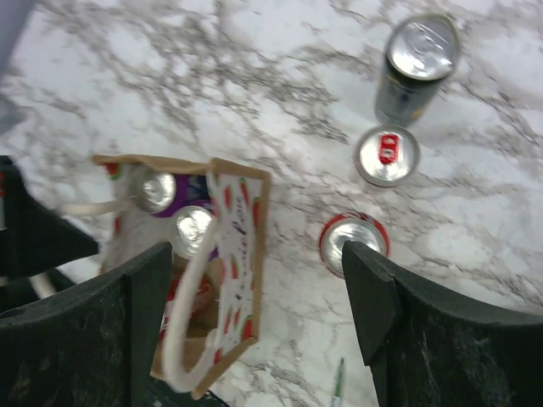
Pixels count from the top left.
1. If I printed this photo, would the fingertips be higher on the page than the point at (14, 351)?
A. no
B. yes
B.
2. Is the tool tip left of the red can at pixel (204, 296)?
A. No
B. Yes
A.
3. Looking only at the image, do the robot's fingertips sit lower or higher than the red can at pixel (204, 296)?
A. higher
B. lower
A.
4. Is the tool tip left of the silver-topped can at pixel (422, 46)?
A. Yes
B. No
A.
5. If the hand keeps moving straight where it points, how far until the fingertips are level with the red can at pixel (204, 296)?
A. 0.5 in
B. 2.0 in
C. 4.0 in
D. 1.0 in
C.
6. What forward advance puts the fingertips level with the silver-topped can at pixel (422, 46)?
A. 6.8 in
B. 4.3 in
A.
